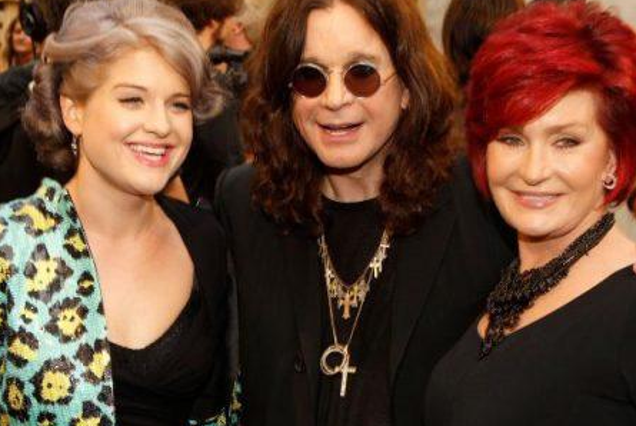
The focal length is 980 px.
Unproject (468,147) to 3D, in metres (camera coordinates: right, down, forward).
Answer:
(0.33, -0.14, 2.12)

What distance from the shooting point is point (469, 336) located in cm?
207

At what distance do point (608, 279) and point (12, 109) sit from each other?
2.33 metres

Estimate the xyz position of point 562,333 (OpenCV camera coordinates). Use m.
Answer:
(0.44, 0.22, 1.76)

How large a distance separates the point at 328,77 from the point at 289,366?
27.6 inches

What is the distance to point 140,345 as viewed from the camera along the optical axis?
91.4 inches

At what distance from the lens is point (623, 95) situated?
5.91 ft

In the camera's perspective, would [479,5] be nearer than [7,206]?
No

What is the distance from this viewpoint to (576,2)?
1942 millimetres

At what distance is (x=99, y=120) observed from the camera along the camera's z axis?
7.56ft

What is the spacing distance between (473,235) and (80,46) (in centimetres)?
104

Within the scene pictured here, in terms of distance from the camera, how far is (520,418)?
5.75ft

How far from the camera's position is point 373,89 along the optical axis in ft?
7.75

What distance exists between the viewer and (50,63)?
2.43 m

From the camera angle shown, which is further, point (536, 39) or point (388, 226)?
point (388, 226)

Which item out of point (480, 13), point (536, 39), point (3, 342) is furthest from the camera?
point (480, 13)

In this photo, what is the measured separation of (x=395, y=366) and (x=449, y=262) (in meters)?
0.29

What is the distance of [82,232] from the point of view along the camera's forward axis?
2.34m

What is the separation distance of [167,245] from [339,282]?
46 centimetres

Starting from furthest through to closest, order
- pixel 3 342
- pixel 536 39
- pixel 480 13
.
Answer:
1. pixel 480 13
2. pixel 3 342
3. pixel 536 39

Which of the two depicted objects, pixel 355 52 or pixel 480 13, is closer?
pixel 355 52

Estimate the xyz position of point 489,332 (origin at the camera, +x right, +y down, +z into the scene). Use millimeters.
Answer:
(349, 243, 1981)

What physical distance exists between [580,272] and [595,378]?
9.9 inches
